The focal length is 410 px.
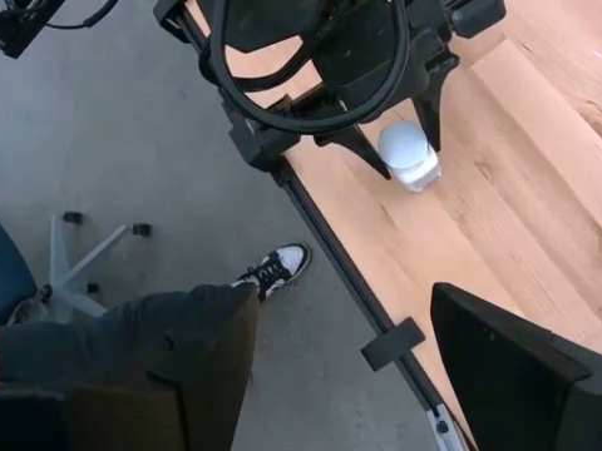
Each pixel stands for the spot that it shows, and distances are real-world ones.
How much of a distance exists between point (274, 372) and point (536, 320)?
3.685 feet

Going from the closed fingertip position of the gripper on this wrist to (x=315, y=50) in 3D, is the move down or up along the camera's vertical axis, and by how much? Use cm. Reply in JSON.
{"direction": "up", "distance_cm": 12.8}

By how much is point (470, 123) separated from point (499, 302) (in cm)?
16.8

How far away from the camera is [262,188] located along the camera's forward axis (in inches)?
55.85

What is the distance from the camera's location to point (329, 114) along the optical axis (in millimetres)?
288

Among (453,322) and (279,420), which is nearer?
(453,322)

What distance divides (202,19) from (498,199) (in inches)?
16.26

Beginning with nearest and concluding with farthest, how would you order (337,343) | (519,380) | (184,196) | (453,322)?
(519,380) → (453,322) → (337,343) → (184,196)

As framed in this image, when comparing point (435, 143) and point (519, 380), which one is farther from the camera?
point (435, 143)

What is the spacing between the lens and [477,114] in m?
0.380

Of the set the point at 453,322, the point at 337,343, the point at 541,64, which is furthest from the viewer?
the point at 337,343

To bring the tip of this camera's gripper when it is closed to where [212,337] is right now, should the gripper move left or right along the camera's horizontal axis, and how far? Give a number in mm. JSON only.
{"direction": "left", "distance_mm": 29}

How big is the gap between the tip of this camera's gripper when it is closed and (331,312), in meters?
1.214

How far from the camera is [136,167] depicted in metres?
1.647

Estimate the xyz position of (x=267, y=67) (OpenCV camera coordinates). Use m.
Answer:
(-0.038, -0.184, 0.473)

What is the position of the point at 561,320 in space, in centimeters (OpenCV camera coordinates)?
(22.2, 8.1, 34.0)

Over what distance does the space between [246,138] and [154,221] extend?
128.4 cm

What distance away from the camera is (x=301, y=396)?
4.295 feet

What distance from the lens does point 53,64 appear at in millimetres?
1896

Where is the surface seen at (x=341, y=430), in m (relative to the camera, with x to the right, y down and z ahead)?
(0.127, 0.636, 1.251)

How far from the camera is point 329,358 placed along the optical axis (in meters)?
1.283

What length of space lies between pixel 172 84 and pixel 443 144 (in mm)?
1455

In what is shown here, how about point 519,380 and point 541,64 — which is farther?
point 541,64

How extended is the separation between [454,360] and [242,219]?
4.491 feet

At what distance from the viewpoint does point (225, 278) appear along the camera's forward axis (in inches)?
56.99

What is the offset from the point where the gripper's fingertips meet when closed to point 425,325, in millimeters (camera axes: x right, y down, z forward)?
(106, 75, 274)

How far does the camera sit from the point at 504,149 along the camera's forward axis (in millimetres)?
368
